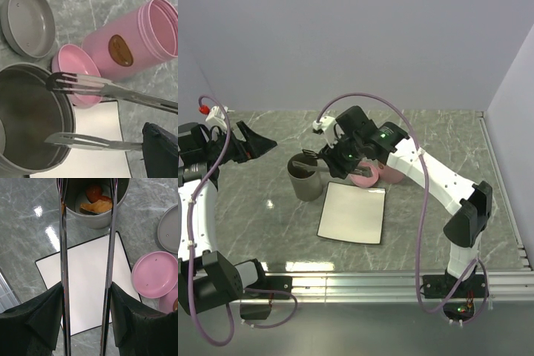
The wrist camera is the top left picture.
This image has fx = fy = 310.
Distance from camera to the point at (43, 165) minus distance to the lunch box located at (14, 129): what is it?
Approximately -10.7 cm.
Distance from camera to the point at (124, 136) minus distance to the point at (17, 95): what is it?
Approximately 25.4 cm.
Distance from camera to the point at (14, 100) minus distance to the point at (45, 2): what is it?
Approximately -14.2 cm.
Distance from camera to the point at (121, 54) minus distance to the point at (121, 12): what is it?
Approximately -18.9 cm.
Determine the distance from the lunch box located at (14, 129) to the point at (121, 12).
Approximately 42.2 cm.
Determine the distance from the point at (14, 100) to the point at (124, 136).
Approximately 30.1 cm.
